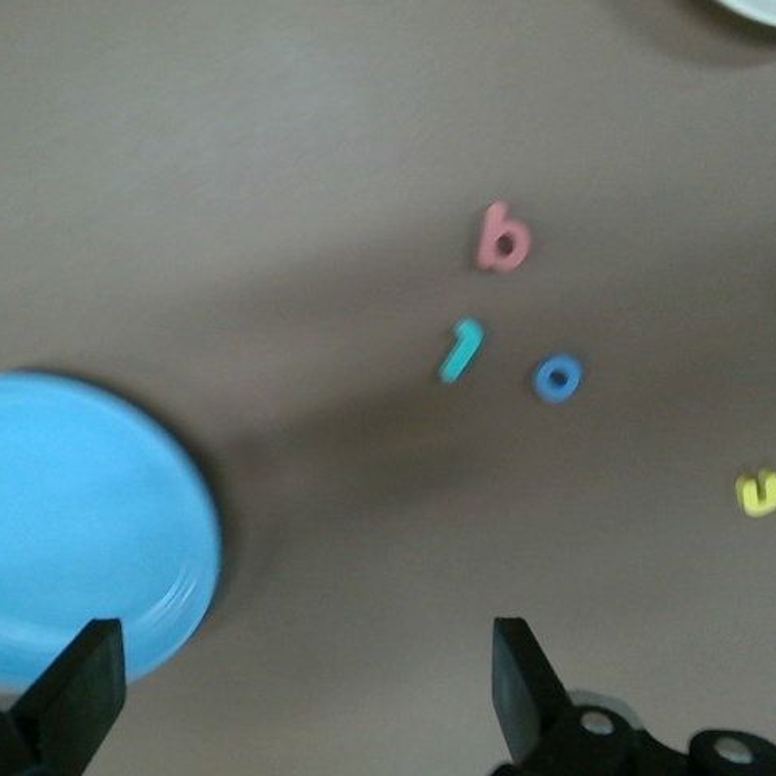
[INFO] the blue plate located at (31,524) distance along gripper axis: 189 mm
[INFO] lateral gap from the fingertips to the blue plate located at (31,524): 172 mm to the left
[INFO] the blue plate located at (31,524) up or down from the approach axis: down
